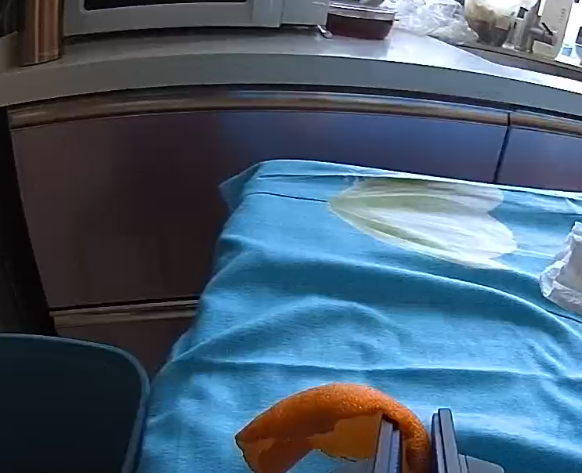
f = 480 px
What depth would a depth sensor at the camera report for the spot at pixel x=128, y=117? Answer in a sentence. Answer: In camera coordinates, the spot at pixel x=128, y=117 has a depth of 59.3 cm.
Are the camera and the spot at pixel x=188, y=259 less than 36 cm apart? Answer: Nope
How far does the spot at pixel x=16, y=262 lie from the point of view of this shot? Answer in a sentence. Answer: The distance from the camera to the spot at pixel x=16, y=262 comes out to 67.0 cm.
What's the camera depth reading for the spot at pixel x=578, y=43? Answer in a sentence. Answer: Relative to the camera, the spot at pixel x=578, y=43 sits at a depth of 120.8 cm.
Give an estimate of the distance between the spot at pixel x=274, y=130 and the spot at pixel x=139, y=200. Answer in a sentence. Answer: Measured point to point, the spot at pixel x=274, y=130 and the spot at pixel x=139, y=200 are 20.9 cm apart.
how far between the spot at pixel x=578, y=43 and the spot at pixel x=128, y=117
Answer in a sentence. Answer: The vector from the spot at pixel x=578, y=43 to the spot at pixel x=128, y=117 has a length of 130.2 cm.
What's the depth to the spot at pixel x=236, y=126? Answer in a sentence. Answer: The spot at pixel x=236, y=126 sits 62.5 cm from the camera.
